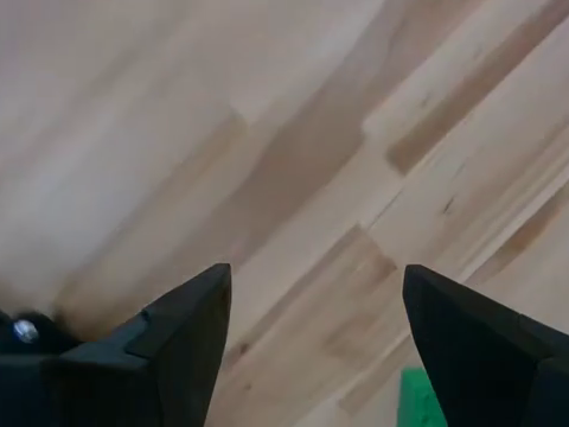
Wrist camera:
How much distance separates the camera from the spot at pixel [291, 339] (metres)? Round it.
0.25
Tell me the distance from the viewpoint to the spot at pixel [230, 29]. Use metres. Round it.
0.20
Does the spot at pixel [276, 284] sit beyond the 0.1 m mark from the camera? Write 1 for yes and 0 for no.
1
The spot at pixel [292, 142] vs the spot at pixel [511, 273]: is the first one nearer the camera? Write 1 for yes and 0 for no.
1
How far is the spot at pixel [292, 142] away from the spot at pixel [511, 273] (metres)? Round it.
0.18
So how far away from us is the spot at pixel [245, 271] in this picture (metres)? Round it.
0.23
